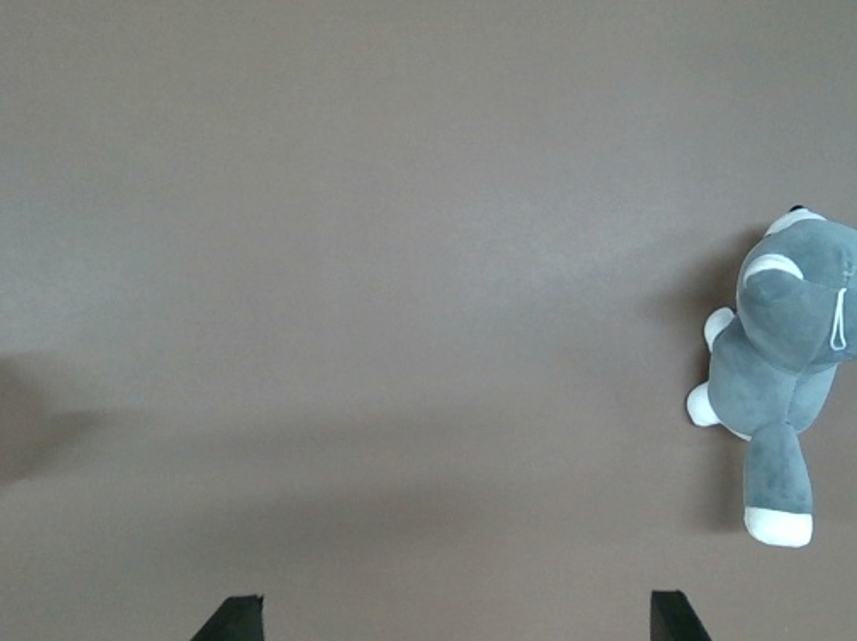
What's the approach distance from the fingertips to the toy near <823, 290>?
318 millimeters
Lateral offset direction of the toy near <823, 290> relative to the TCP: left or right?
Right
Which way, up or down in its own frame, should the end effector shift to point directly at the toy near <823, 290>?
Up
